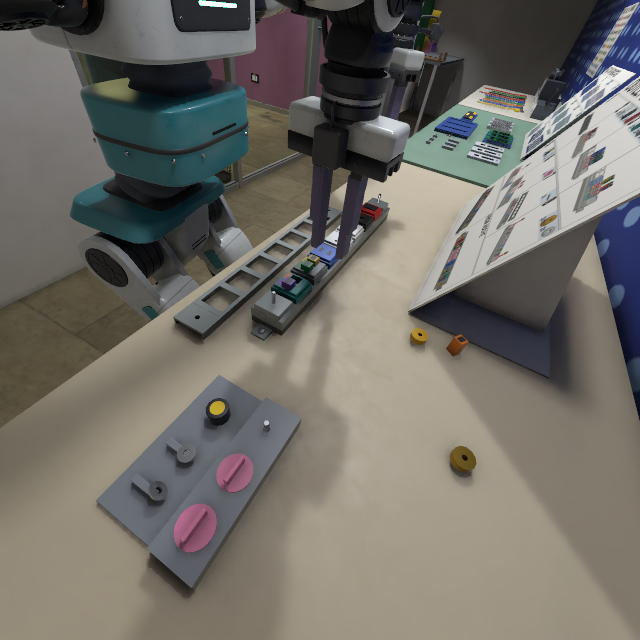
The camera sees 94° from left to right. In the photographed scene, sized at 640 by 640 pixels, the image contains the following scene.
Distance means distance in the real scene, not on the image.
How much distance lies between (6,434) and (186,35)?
527mm

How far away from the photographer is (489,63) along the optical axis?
4.534 m

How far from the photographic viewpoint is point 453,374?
0.419 m

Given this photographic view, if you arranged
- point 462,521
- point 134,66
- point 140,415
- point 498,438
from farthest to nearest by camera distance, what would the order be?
point 134,66 → point 498,438 → point 140,415 → point 462,521

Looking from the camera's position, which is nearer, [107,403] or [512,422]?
[107,403]

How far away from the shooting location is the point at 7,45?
1.045 metres

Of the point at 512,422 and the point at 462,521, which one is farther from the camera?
the point at 512,422

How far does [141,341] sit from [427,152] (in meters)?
1.160

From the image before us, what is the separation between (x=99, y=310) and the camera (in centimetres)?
142.3

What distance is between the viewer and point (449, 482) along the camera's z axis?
1.048 feet

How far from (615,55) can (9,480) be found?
8.868 ft

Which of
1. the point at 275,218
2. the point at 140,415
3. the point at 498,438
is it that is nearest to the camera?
the point at 140,415

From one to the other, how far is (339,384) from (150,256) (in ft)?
1.790

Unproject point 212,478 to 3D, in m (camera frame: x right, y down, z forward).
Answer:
(-0.101, 0.149, 0.277)

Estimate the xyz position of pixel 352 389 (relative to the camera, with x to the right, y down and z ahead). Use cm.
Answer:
(4.2, 9.0, 38.2)

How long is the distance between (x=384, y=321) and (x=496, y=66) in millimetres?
6180

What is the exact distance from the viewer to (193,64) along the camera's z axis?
1.607ft

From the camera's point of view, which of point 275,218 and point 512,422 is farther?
point 275,218

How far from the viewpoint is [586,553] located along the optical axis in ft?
0.951

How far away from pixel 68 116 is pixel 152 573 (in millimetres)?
1773

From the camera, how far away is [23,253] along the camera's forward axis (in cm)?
134.5

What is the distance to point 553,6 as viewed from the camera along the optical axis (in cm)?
392.8

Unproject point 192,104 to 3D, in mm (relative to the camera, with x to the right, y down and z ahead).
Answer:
(-203, -344, 470)
